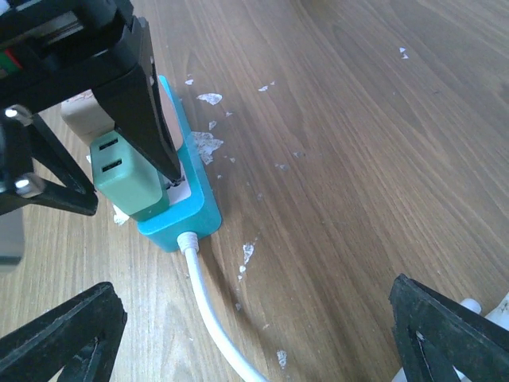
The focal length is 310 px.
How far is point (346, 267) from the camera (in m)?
0.187
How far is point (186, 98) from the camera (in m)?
0.307
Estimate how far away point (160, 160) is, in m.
0.158
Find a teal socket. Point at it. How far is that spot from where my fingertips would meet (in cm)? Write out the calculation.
Where the fingertips would meet: pixel (257, 299), depth ≈ 9.6 cm
Teal socket: pixel (124, 175), depth ≈ 16.8 cm
Ahead = object depth − fingertip depth = 16.8 − 9.6 = 7.2 cm
Right of the fingertips ≈ -7.1 cm
Down from the fingertips ≈ -4.2 cm
Straight-line distance = √(ahead² + right² + down²) = √(7.2² + (-7.1)² + (-4.2)²) = 10.9 cm
